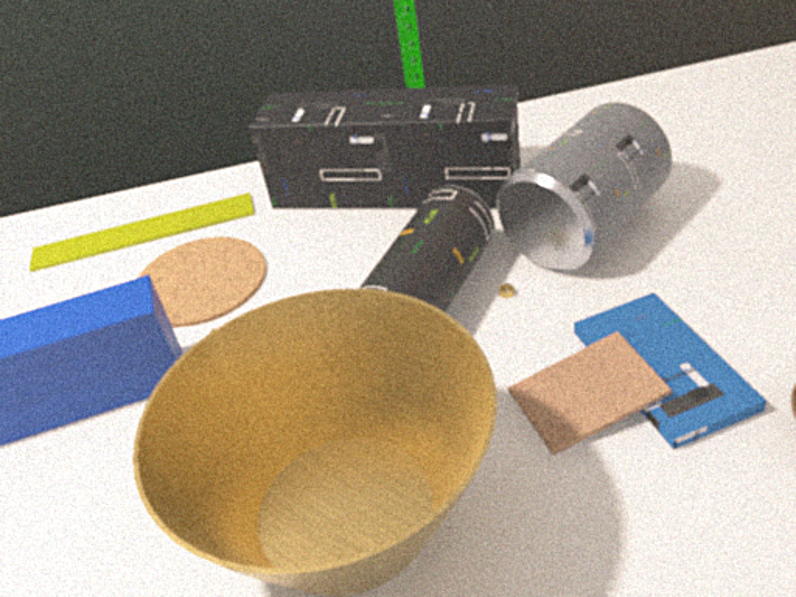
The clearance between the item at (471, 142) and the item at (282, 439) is 19.1 centimeters.
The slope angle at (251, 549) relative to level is 65°.
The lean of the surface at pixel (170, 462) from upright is 23°.
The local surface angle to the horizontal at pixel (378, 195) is 90°.
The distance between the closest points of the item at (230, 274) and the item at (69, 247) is 1.9 centimeters.
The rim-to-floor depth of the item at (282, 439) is 7.8 centimeters.
